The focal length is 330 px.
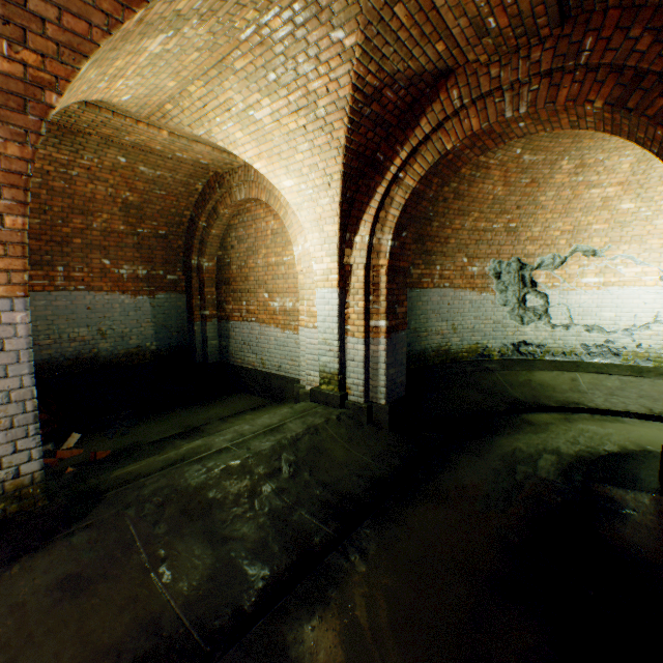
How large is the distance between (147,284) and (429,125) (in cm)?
665

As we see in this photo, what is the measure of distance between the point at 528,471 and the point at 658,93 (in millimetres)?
4113

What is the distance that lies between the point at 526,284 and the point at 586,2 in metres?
5.38

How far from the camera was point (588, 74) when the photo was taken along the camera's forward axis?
319 cm

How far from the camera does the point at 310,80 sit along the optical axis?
3.60 metres

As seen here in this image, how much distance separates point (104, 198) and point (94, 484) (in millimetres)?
5554

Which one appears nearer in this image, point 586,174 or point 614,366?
point 586,174

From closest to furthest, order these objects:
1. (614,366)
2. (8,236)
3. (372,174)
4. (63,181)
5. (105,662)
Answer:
(105,662) → (8,236) → (372,174) → (63,181) → (614,366)

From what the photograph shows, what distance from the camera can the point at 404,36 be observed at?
10.6 feet

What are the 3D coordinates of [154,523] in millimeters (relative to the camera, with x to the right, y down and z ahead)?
(-1491, 1622, 2799)

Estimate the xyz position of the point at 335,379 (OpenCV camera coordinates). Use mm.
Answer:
(58, 771, 5309)

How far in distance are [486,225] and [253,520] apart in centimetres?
687

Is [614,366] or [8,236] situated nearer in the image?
[8,236]

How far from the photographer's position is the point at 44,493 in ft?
8.27

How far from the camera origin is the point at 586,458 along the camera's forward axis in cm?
455

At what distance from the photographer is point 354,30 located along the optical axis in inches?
119

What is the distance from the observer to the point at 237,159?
6.20m

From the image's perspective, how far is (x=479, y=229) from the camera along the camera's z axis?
276 inches

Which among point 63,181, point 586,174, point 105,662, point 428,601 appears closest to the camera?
point 105,662

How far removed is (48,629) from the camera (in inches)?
80.9

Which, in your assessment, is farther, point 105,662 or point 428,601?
point 428,601

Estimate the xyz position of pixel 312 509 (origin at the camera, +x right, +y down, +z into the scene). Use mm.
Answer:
(-191, 1774, 3311)

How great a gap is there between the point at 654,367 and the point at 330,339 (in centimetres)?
682
